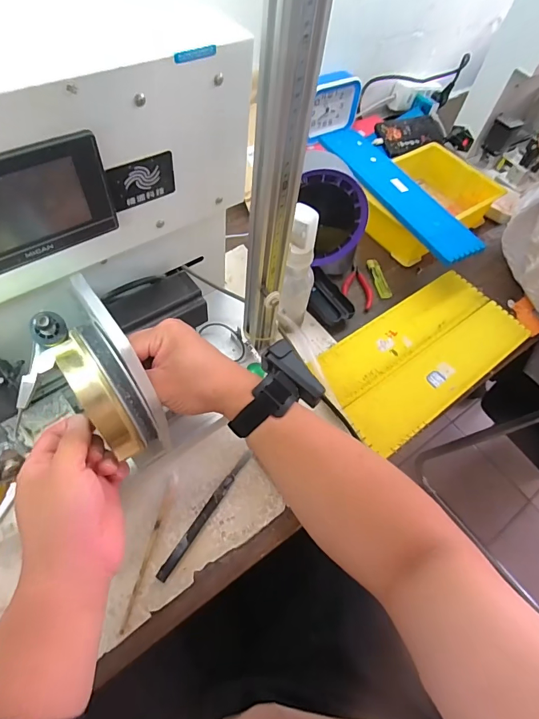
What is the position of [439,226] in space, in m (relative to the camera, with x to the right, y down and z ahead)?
(0.266, -0.208, 0.617)

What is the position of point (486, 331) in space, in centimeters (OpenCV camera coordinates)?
(33.7, -4.4, 61.0)

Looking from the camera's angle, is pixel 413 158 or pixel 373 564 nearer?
pixel 373 564

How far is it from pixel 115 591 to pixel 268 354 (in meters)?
0.29

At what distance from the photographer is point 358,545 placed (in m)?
0.34

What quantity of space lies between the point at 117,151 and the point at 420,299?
497mm

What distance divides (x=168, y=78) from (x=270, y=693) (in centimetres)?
61.7

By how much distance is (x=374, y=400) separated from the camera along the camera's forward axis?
0.54m

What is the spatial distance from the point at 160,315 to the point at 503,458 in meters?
1.18

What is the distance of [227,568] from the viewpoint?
1.391 feet

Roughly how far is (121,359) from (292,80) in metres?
0.23

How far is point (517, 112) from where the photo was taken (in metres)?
0.80

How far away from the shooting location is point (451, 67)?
0.86 metres

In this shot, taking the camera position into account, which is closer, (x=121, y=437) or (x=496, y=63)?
(x=121, y=437)

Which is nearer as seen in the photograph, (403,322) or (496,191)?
(403,322)

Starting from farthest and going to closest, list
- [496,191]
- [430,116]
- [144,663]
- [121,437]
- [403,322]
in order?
1. [430,116]
2. [496,191]
3. [403,322]
4. [144,663]
5. [121,437]

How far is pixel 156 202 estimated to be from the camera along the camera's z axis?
0.36 metres

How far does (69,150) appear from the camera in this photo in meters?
0.28

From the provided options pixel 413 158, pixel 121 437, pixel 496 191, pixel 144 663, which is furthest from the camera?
pixel 413 158

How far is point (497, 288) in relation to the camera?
66.8 centimetres

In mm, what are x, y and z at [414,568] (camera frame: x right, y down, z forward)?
(117, 168, 317)

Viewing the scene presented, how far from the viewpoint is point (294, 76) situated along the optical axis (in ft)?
0.86

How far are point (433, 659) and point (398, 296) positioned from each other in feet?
1.61
